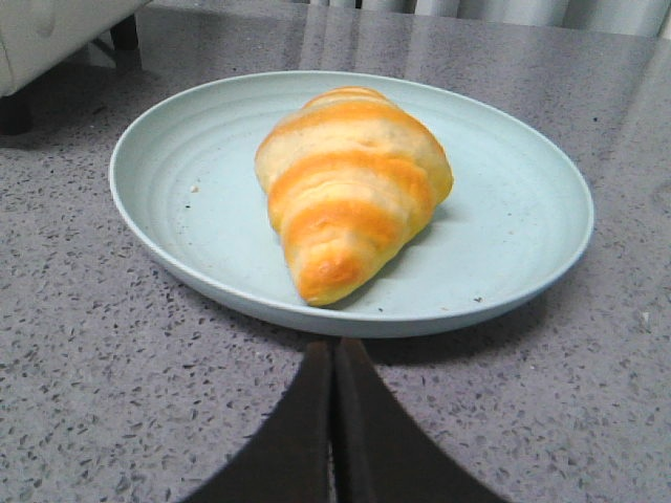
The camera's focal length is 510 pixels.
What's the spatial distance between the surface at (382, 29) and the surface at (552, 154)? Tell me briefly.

Roughly 28.9 cm in a straight line.

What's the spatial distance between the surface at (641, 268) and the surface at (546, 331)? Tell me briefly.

Roughly 6.9 cm in a straight line.

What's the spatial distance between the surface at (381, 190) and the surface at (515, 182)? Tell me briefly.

Roughly 10.1 cm in a straight line.

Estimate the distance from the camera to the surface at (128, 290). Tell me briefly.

Close to 19.0 cm.

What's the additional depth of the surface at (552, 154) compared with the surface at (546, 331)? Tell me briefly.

That's about 5.6 cm.

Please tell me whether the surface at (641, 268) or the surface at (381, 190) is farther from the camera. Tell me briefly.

The surface at (641, 268) is deeper.

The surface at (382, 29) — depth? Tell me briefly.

I'd estimate 48.3 cm.

